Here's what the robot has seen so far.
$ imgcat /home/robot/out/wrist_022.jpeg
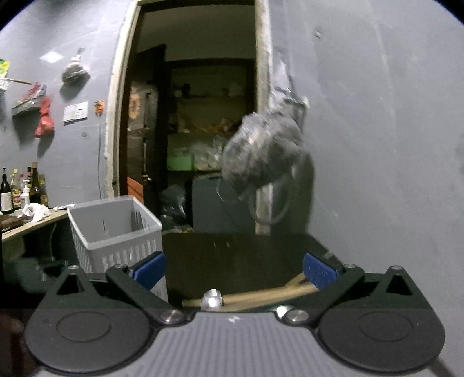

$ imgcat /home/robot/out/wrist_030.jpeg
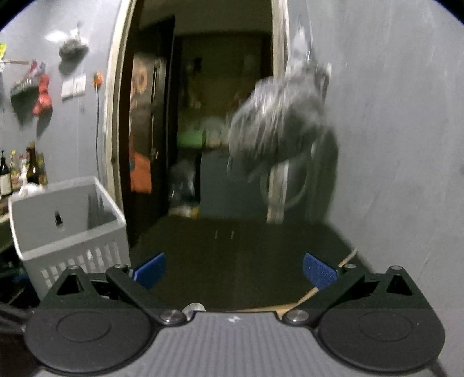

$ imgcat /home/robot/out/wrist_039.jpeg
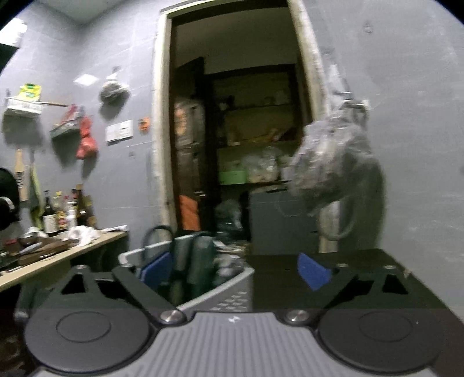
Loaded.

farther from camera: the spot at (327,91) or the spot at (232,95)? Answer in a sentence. As for the spot at (327,91) and the spot at (232,95), the farther away is the spot at (232,95).
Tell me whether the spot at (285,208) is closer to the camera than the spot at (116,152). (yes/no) No
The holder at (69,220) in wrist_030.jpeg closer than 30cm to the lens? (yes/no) Yes
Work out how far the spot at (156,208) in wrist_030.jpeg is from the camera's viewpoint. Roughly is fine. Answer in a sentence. The distance between the lens and the spot at (156,208) in wrist_030.jpeg is 164cm.
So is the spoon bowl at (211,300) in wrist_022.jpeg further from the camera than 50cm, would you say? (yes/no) No
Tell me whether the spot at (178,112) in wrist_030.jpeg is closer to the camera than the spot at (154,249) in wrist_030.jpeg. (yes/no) No
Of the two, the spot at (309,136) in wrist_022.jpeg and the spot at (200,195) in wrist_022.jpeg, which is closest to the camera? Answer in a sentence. Comparing how far the spot at (309,136) in wrist_022.jpeg and the spot at (200,195) in wrist_022.jpeg are from the camera, the nearer is the spot at (309,136) in wrist_022.jpeg.
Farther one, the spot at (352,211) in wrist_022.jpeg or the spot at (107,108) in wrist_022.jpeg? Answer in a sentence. Depth comparison of the spot at (352,211) in wrist_022.jpeg and the spot at (107,108) in wrist_022.jpeg: the farther is the spot at (107,108) in wrist_022.jpeg.
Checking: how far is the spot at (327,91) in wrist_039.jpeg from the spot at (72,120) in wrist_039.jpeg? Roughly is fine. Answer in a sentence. In the real scene, the spot at (327,91) in wrist_039.jpeg and the spot at (72,120) in wrist_039.jpeg are separated by 128cm, point to point.
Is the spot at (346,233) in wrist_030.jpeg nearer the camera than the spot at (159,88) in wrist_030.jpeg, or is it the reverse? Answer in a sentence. Looking at the spot at (346,233) in wrist_030.jpeg and the spot at (159,88) in wrist_030.jpeg, the camera sits closer to the spot at (346,233) in wrist_030.jpeg.
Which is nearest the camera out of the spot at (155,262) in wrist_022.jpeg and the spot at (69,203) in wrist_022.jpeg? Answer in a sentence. Of the spot at (155,262) in wrist_022.jpeg and the spot at (69,203) in wrist_022.jpeg, the lower depth value goes to the spot at (155,262) in wrist_022.jpeg.
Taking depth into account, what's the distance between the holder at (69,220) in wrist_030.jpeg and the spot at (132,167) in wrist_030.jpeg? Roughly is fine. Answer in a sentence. The segment joining the holder at (69,220) in wrist_030.jpeg and the spot at (132,167) in wrist_030.jpeg has a length of 156cm.
